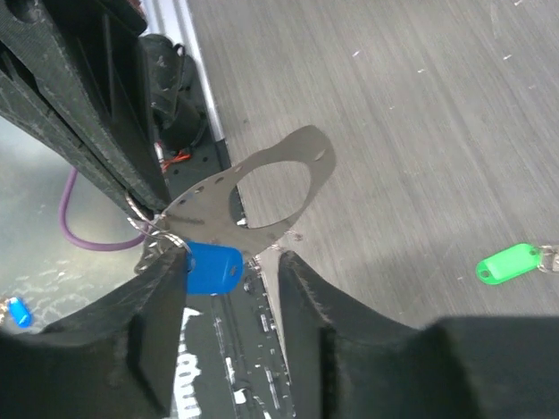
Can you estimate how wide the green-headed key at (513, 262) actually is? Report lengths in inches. approximately 0.9 in
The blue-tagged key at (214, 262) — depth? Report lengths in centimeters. approximately 16.0 cm
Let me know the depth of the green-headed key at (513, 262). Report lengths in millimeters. approximately 319 mm
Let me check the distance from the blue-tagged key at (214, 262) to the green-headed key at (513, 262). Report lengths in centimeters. approximately 28.8 cm
